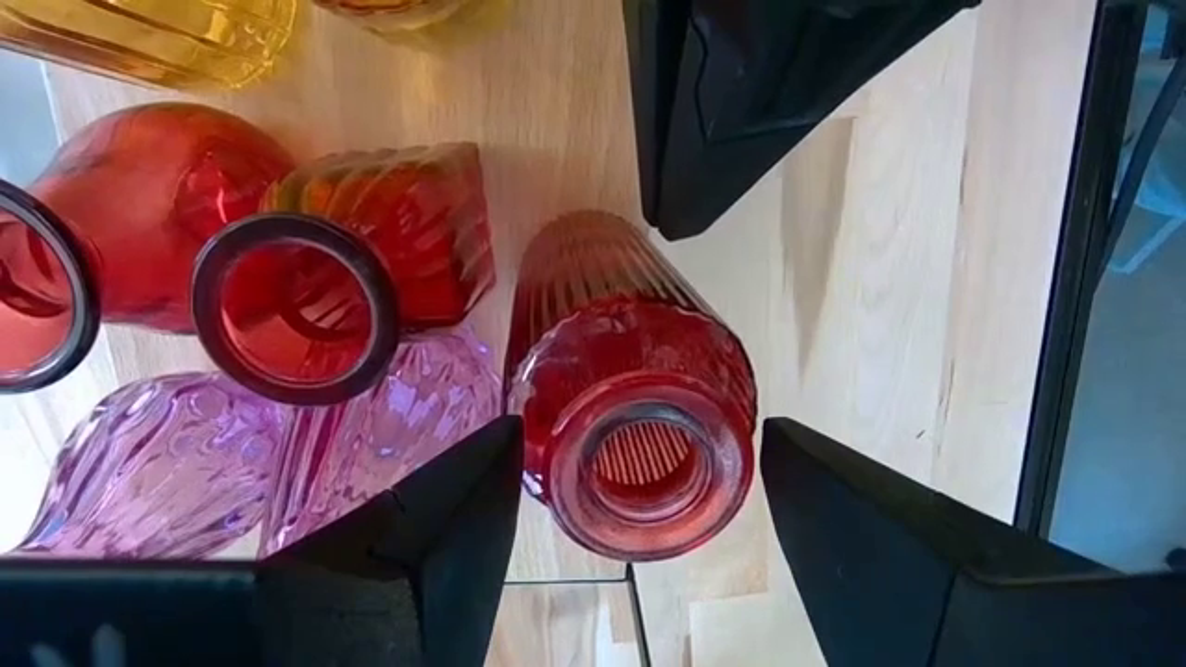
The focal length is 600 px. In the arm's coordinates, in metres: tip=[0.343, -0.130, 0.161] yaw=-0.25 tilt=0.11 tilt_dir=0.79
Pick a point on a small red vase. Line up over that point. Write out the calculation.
Small red vase: pixel (360, 265)
Where the gripper would land: (652, 442)
Gap right in the image ≈ -0.055 m
Gap up in the image ≈ 0.030 m
Image right, in the arm's axes = (cos(yaw), sin(yaw)) = (cos(-0.25), sin(-0.25)) = (0.969, -0.247)
Image up, in the arm's axes = (-sin(yaw), cos(yaw)) = (0.247, 0.969)
Move = gap right · image right + gap up · image up = -0.055 · (0.969, -0.247) + 0.030 · (0.247, 0.969) = (-0.046, 0.043) m
New position = tip + move = (0.343, -0.130) + (-0.046, 0.043) = (0.297, -0.087) m
Distance to move = √((-0.046)² + 0.043²) = 0.063 m
Lined up to begin with (within 0.02 m)? 0.063 ≥ 0.02, so no
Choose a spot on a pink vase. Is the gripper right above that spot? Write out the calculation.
Pink vase: pixel (158, 488)
Where the gripper would land: (652, 442)
Gap right in the image ≈ -0.139 m
Gap up in the image ≈ -0.043 m
Image right, in the arm's axes = (cos(yaw), sin(yaw)) = (cos(-0.25), sin(-0.25)) = (0.969, -0.247)
Image up, in the arm's axes = (-sin(yaw), cos(yaw)) = (0.247, 0.969)
Move = gap right · image right + gap up · image up = -0.139 · (0.969, -0.247) + (-0.043) · (0.247, 0.969) = (-0.145, -0.007) m
New position = tip + move = (0.343, -0.130) + (-0.145, -0.007) = (0.198, -0.137) m
Distance to move = √((-0.145)² + (-0.007)²) = 0.145 m
Lined up (within 0.02 m)? 0.145 ≥ 0.02, so no
